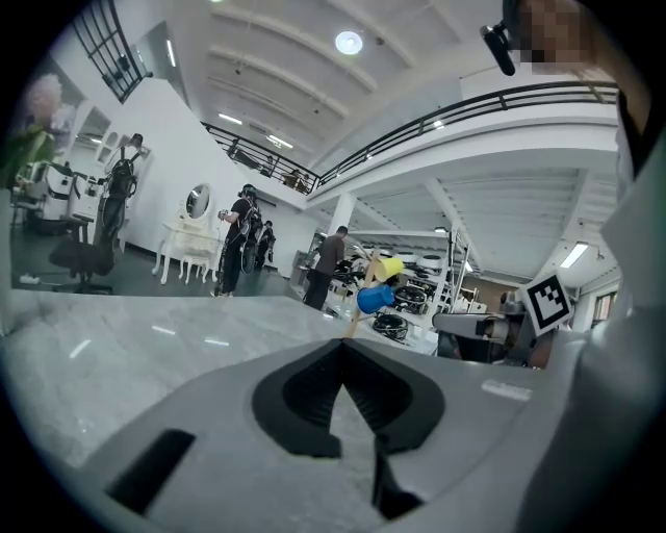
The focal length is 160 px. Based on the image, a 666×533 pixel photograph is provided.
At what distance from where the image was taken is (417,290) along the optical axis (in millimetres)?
1579

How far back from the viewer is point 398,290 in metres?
1.579

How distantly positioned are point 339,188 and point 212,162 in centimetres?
262.7

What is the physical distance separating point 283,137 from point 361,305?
28.139ft

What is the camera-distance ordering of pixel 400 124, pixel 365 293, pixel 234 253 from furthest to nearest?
pixel 400 124
pixel 234 253
pixel 365 293

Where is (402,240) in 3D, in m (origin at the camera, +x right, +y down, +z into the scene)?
(0.878, -0.289, 2.075)

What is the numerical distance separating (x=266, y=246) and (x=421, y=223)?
14.594 feet

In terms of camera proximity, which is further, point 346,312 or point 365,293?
point 346,312

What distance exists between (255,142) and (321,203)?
5647 mm

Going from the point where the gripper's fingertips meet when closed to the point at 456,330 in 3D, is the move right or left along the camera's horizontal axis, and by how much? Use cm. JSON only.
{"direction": "right", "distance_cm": 14.2}

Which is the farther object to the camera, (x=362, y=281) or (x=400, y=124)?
(x=400, y=124)

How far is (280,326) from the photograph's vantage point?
1.652 ft

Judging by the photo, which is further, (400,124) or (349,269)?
(400,124)

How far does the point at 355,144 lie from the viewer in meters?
4.755

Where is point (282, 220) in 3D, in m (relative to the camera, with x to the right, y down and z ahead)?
(-1.956, -1.461, 5.228)

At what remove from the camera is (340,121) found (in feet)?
15.354

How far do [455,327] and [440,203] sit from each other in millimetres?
2688

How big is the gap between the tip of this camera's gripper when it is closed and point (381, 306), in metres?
0.283

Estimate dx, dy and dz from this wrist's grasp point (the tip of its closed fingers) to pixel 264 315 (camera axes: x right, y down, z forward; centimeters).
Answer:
(-28.1, 14.8, 42.6)

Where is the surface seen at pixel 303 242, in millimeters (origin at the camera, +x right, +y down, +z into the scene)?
(-1301, -738, 5712)

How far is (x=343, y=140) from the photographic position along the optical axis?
4.374 m

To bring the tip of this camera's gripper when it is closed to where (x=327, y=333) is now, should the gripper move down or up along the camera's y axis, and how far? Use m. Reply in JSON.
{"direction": "down", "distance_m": 0.224}

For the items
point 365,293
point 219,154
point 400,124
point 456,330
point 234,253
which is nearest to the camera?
point 456,330

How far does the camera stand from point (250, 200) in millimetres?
1912

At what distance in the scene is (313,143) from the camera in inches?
245.26

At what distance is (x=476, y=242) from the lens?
3116mm

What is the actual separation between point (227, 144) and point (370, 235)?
5.090 metres
